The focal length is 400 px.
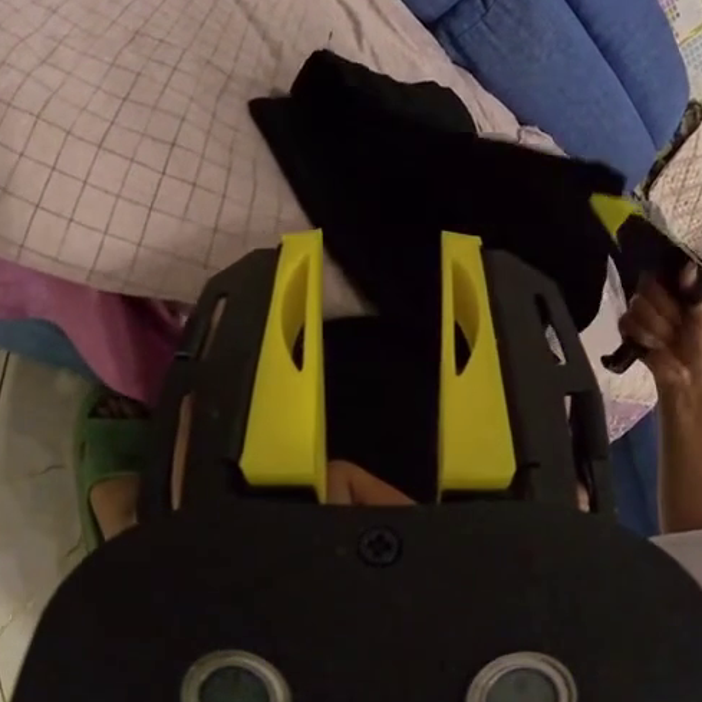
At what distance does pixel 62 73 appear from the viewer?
0.20 m

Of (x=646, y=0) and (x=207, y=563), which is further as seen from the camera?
(x=646, y=0)

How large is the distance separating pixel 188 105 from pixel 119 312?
169 millimetres

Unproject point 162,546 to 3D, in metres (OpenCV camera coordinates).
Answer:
(-0.029, 0.032, 0.058)

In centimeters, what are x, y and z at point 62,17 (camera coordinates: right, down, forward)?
(-23.9, -23.3, 19.4)

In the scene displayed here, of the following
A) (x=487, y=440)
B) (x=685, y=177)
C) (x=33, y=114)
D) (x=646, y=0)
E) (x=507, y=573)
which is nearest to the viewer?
(x=507, y=573)

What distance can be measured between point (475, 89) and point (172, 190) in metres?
1.02

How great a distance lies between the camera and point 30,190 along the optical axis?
0.19 meters

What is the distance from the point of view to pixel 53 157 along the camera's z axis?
195 mm

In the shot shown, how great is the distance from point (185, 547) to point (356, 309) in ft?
0.96

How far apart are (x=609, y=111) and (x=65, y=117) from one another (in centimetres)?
163.3

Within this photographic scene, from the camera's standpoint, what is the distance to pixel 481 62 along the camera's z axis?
0.91 m

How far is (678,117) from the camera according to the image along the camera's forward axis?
1224mm

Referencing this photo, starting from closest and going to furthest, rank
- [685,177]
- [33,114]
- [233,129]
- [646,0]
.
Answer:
[33,114], [233,129], [646,0], [685,177]

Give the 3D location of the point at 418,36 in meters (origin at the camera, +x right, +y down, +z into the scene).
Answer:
(0.153, -0.736, 0.749)

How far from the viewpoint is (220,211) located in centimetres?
27.0

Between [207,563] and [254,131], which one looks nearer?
[207,563]

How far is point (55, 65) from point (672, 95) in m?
2.02

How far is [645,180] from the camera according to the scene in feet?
4.96

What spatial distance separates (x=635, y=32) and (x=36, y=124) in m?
1.69

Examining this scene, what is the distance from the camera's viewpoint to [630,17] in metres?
0.83

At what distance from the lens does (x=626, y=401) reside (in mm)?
1168
